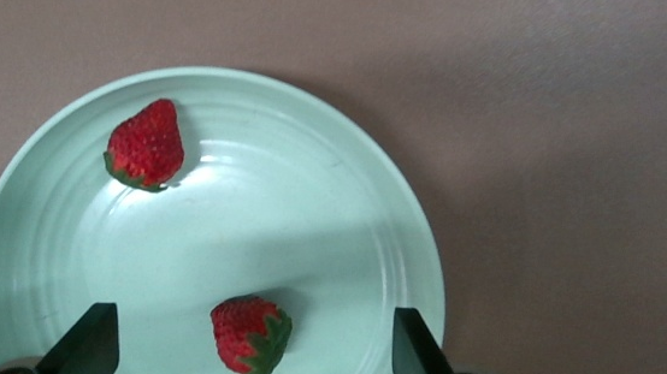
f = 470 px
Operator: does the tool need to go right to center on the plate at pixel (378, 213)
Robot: Yes
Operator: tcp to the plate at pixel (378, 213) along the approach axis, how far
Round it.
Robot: 3 centimetres
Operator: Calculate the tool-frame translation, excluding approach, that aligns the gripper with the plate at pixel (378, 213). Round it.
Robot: Right 5 centimetres, then up 4 centimetres
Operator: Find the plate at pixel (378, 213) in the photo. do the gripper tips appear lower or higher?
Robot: Lower
